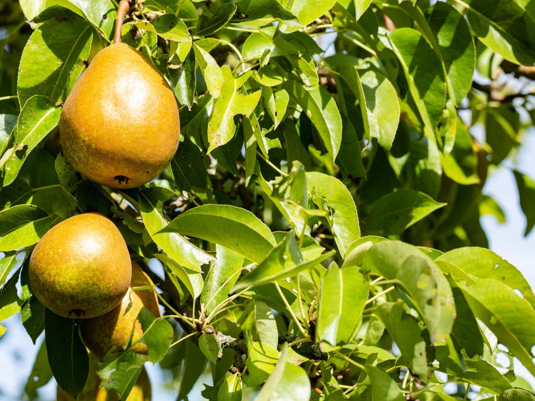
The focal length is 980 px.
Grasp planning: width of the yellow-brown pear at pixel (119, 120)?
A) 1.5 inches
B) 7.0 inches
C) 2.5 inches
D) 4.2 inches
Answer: C
